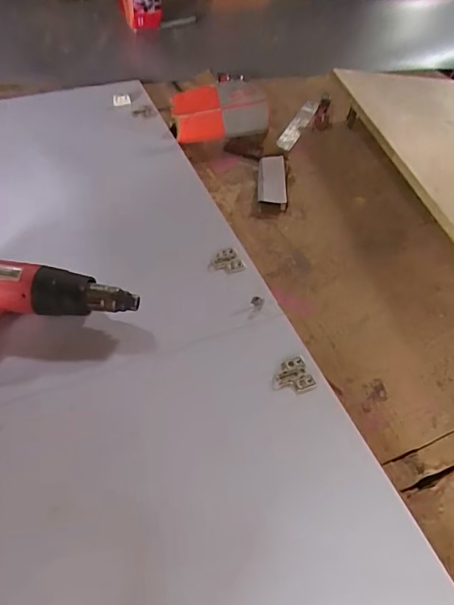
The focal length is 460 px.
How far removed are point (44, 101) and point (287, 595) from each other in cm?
109.5

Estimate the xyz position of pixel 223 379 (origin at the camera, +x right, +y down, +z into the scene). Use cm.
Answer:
(-0.5, 10.3, 60.5)

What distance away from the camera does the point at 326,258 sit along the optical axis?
80.2 cm

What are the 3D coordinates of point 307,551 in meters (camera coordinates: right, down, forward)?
(0.091, 0.280, 0.513)

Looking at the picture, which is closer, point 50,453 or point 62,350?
point 50,453

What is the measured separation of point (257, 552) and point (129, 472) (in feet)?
0.57

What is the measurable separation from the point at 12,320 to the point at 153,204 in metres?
0.34

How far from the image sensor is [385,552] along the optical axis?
49.8 centimetres

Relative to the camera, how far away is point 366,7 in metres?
1.83

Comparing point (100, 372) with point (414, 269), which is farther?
point (414, 269)

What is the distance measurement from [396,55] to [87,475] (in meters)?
2.18

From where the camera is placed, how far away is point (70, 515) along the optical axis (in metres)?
0.52

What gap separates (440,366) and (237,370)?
0.30 metres

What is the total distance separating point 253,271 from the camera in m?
0.72

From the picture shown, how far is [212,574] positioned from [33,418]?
0.28 metres

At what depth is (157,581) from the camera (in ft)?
1.65

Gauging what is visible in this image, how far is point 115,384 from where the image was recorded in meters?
0.59

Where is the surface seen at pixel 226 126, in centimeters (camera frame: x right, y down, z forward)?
(-0.2, -38.7, 100.6)

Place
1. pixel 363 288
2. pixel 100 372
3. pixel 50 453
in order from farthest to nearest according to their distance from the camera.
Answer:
pixel 363 288 > pixel 100 372 > pixel 50 453

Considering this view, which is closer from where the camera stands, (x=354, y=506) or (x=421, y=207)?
(x=354, y=506)

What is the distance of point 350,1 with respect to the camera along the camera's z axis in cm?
177.4

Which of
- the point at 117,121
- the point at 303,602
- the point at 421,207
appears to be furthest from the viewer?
the point at 117,121

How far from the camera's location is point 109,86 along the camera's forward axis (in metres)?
1.16
